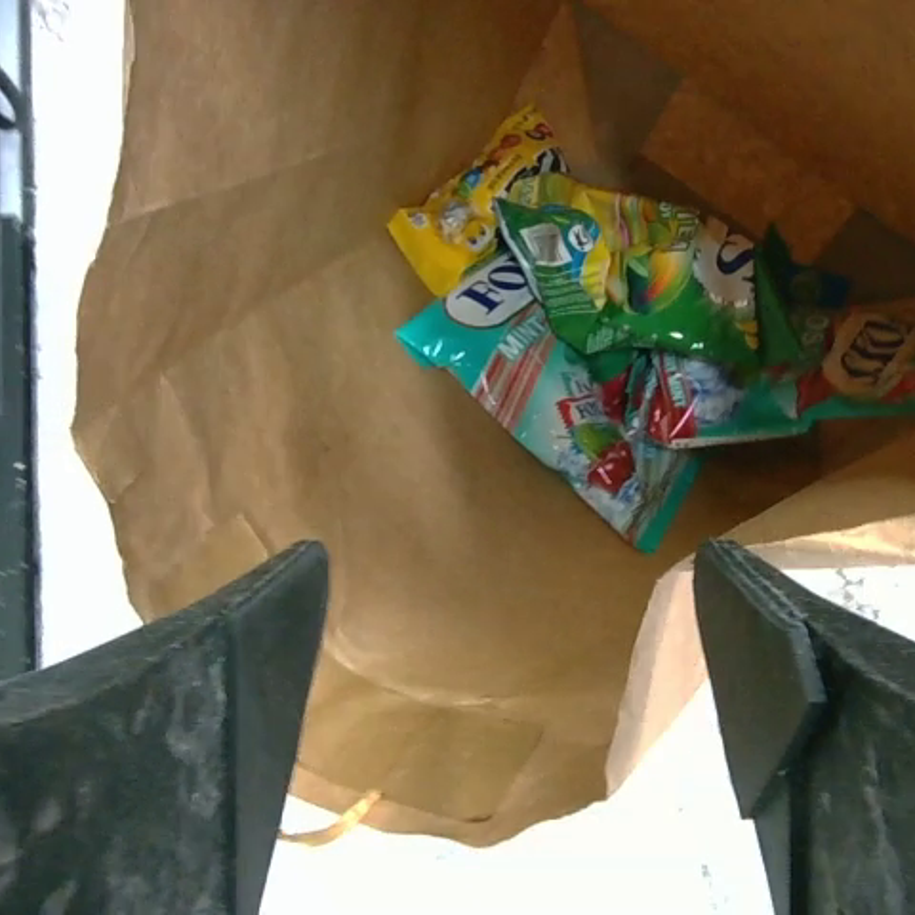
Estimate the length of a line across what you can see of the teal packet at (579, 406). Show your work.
Actual span ≈ 14.9 cm
Endpoints: (449, 294), (684, 496)
Apparent span = √((684 − 449)² + (496 − 294)²) = 310 px
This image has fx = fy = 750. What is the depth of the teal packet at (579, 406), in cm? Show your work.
Depth = focal length × actual span / apparent span = 750 × 14.9 / 310 = 36.0 cm
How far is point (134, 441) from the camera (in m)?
0.204
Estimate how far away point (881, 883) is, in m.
0.074
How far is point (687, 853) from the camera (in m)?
0.328
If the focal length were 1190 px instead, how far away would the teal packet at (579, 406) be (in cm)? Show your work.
Depth = focal length × actual span / apparent span = 1190 × 14.9 / 310 = 57.2 cm
